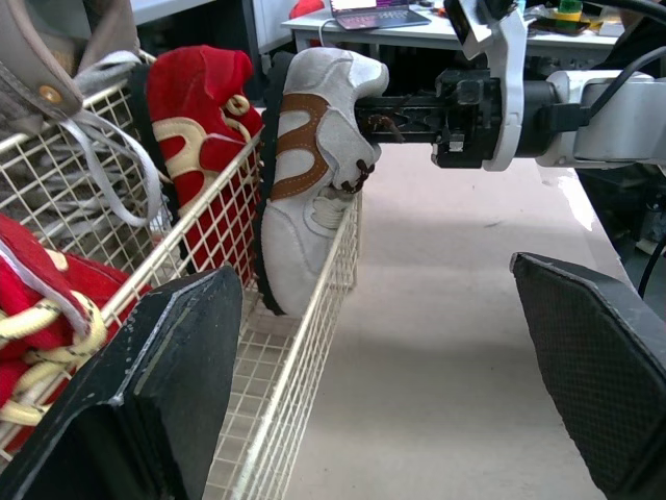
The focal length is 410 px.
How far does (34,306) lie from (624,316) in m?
0.149

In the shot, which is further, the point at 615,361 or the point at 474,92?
the point at 474,92

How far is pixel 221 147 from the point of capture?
25.8 cm

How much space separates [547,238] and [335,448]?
29.3 cm

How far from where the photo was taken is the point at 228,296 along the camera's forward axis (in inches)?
3.59

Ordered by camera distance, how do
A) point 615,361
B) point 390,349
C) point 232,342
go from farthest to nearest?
point 390,349
point 232,342
point 615,361

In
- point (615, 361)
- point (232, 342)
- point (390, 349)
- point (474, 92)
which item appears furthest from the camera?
point (390, 349)

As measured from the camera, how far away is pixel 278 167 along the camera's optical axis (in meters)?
0.243

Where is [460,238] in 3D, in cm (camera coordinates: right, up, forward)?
(12.7, 0.9, 41.6)

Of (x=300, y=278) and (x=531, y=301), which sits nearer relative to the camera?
(x=531, y=301)

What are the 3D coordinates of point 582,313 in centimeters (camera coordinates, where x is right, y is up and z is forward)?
(4.5, -1.2, 7.4)

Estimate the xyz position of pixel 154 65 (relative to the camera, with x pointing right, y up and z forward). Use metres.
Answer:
(-0.109, 0.110, 0.248)

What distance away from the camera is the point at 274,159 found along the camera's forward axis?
9.61 inches

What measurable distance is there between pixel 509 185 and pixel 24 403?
1.574ft

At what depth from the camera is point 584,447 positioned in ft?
0.242

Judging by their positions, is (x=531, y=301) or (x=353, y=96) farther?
(x=353, y=96)

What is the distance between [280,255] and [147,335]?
0.189 m

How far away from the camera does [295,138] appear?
23.5 cm

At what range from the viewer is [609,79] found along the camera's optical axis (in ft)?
0.761

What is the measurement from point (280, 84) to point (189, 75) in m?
0.055

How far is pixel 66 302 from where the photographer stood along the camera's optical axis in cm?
12.7

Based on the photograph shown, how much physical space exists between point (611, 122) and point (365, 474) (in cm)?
25.0

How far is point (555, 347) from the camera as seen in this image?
0.273 ft
